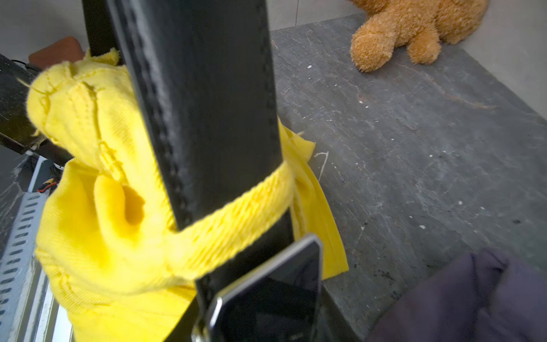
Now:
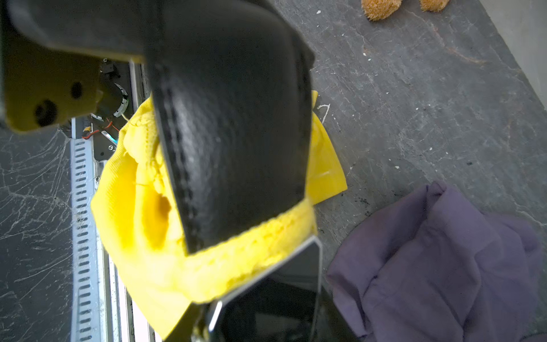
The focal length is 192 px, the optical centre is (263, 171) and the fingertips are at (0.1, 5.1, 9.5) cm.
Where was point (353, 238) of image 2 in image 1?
[379, 335]
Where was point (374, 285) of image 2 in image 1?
out of view
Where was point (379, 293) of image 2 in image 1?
out of view
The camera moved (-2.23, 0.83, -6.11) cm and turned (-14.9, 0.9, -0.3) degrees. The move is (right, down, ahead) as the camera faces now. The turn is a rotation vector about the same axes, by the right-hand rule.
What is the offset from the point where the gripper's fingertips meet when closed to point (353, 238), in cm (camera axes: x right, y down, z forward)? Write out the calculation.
Match in image 1: (379, 335)
Lens distortion: small, but non-square pixels can throw off triangulation
Depth ≈ 29.7 cm
Right of the camera ≈ 13.9 cm
Down from the camera ≈ 9.8 cm
From the fingertips = (right, down, depth) − fingertips = (13.9, 9.8, 29.7) − (0.1, 5.1, 9.5) = (13.8, 4.7, 20.2) cm
Between the fingers? no
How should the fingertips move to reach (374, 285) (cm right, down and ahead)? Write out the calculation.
Match in image 1: out of view, so can't triangulate
Depth ≈ 27.3 cm
Right of the camera ≈ 15.9 cm
Down from the camera ≈ 15.3 cm
From the fingertips = (right, down, depth) − fingertips = (15.9, 15.3, 27.3) − (0.1, 5.1, 9.5) = (15.8, 10.2, 17.8) cm
Between the fingers? no
